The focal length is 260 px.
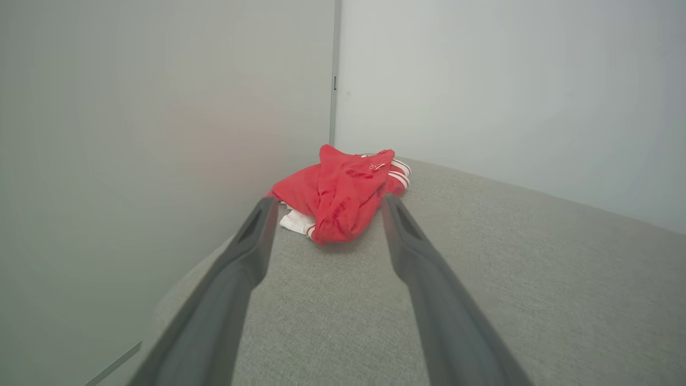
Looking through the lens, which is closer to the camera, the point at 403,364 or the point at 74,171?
the point at 403,364

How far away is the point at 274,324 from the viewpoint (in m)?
0.23

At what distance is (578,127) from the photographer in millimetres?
528

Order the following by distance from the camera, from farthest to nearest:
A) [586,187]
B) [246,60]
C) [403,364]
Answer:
1. [586,187]
2. [246,60]
3. [403,364]

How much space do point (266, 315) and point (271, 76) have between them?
18.20 inches

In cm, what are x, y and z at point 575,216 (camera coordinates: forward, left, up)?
(37.5, -34.6, -4.6)

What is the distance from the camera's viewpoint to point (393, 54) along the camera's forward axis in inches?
25.85

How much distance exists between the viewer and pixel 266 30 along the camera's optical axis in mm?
493

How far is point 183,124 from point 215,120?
59mm

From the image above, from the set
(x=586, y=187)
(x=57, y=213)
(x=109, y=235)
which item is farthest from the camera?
(x=586, y=187)

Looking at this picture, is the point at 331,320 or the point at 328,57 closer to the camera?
the point at 331,320

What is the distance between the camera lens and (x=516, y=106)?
570 mm

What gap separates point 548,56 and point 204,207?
2.394 feet

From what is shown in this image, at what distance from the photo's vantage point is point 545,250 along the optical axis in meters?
0.30

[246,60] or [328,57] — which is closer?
[246,60]

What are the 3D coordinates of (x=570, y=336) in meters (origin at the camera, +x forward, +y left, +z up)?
(0.214, -0.197, -0.130)

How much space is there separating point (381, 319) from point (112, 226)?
0.37m

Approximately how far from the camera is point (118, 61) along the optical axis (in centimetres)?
30.4

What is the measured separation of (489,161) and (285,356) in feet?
2.07

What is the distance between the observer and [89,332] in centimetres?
35.9

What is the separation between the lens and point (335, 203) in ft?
0.94

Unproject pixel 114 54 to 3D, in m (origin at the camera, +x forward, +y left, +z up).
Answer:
(0.298, 0.266, 0.155)

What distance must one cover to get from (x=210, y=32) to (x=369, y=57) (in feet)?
1.36
